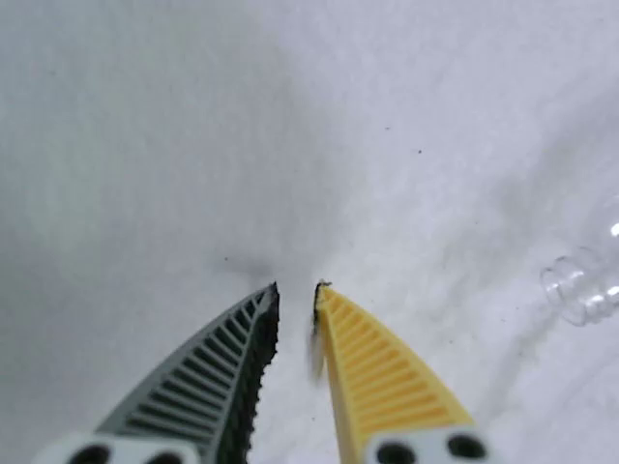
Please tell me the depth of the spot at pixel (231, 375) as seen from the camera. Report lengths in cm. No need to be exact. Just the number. 9
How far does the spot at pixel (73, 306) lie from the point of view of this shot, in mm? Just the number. 135
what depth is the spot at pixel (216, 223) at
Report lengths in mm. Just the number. 136
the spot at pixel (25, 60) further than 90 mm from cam Yes.
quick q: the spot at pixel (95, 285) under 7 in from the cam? Yes.
